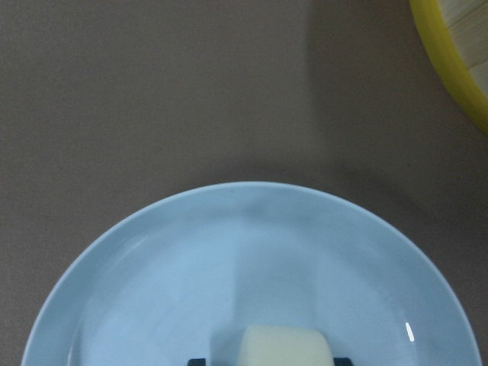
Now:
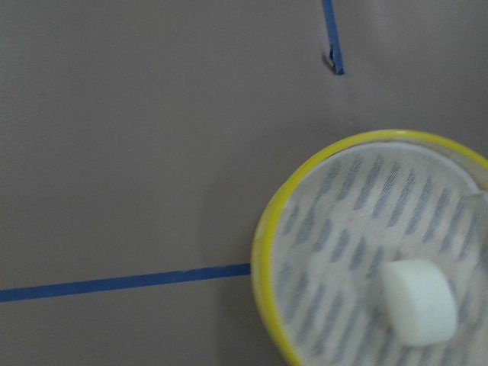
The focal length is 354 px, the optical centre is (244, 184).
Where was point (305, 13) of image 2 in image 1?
out of view
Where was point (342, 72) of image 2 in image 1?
out of view
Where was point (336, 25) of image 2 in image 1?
out of view
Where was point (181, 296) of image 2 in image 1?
out of view
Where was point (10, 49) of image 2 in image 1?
out of view
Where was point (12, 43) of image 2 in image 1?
out of view
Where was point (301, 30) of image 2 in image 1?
out of view
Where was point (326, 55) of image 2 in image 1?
out of view
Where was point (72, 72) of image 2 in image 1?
out of view
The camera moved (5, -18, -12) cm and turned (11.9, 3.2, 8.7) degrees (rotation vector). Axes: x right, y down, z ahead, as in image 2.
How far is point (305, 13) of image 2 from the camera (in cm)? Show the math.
In image 1: out of view, so can't triangulate
Depth by eye ≈ 35.4 cm
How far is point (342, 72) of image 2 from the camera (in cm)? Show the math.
In image 1: out of view, so can't triangulate
Depth by eye ≈ 34.3 cm
